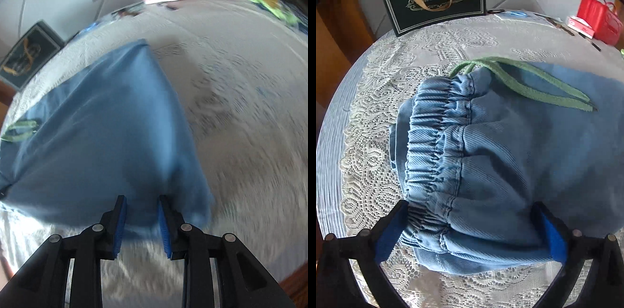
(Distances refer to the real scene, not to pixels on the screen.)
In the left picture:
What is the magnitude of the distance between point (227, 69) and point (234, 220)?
191mm

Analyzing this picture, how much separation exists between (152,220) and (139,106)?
0.12 m

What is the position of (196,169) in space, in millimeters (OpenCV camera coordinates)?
(35, 13, 118)

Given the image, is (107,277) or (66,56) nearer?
(107,277)

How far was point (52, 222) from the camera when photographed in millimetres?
148

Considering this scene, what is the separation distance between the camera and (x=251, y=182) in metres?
0.11

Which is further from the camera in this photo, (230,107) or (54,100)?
(54,100)

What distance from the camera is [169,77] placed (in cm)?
18.5

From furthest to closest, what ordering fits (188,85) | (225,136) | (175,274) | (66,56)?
(66,56), (188,85), (225,136), (175,274)

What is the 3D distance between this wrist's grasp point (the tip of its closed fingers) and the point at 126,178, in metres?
0.03

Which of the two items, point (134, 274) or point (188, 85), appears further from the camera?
point (188, 85)

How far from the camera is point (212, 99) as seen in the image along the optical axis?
158 mm

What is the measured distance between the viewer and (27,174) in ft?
0.58

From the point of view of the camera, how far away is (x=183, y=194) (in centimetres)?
11.5

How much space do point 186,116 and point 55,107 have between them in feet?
0.73

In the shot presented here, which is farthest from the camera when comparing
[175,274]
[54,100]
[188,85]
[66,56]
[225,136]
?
[66,56]

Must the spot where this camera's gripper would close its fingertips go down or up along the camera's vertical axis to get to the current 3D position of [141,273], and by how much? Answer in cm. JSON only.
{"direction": "down", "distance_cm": 7.1}

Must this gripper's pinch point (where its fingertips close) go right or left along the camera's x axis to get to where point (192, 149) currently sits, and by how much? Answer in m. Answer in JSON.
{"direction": "right", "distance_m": 0.042}

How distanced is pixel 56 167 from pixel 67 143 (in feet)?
0.12

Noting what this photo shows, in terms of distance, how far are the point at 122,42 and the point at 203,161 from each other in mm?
303

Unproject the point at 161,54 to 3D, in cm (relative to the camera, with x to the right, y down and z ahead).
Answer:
(1.6, -16.7, 20.5)

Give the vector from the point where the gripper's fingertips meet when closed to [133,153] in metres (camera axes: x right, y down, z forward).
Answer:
(-0.011, -0.044, 0.018)

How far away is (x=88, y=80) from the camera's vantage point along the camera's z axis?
194 mm

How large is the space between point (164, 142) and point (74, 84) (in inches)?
8.71

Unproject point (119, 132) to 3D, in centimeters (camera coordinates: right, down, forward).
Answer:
(-3.8, -2.4, 15.7)

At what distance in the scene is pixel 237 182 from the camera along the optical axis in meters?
0.12

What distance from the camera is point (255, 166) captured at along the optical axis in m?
0.12
